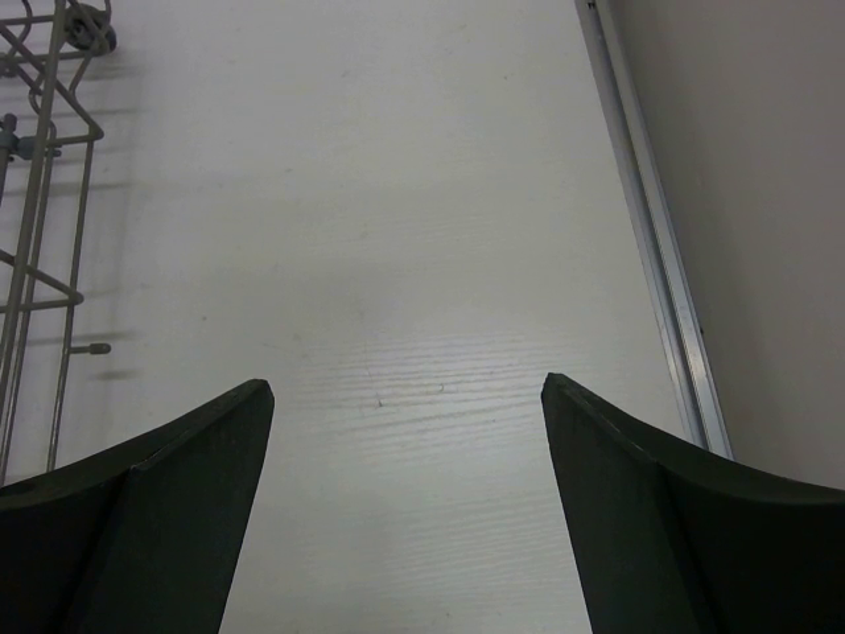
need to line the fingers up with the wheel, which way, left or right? left
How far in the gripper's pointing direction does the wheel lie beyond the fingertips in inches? 12.0
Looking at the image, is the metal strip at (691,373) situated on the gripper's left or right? right
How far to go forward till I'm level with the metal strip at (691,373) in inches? 4.2
